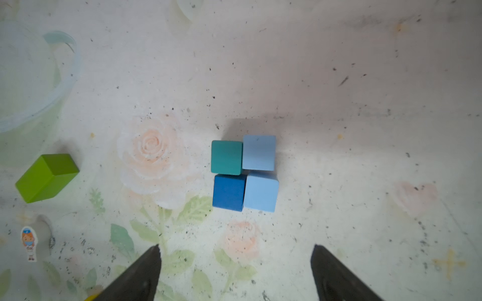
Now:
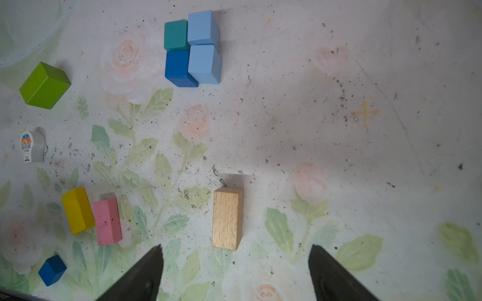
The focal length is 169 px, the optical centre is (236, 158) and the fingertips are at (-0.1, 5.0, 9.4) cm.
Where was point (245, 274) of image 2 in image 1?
out of view
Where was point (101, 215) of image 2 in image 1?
out of view
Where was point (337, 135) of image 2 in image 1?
[414, 281]
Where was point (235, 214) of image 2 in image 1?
out of view
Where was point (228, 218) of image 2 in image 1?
out of view
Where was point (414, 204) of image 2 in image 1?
out of view
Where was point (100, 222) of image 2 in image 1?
out of view
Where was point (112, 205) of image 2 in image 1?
out of view
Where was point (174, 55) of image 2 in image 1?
[225, 182]
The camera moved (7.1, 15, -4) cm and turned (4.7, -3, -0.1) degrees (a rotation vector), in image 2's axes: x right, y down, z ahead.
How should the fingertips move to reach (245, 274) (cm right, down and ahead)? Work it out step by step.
Match in image 1: out of view, so can't triangulate
Depth ~ 21.1 cm
Right of the camera ~ 1.1 cm
Down from the camera ~ 13.5 cm
From the fingertips = (right, down, depth) - fingertips = (1.1, 13.5, 21.1) - (-0.1, 5.0, 9.4) = (1.2, 8.5, 11.7) cm
If I closed now, would that point be between the fingertips? no
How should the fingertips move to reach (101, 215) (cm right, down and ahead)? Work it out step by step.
Match in image 1: out of view, so can't triangulate
Depth ~ 24.4 cm
Right of the camera ~ -19.6 cm
Down from the camera ~ 7.7 cm
From the fingertips = (right, down, depth) - fingertips = (-19.6, 7.7, 24.4) - (-0.1, 5.0, 9.4) = (-19.5, 2.7, 15.0) cm
If I closed now, would that point be between the fingertips? no
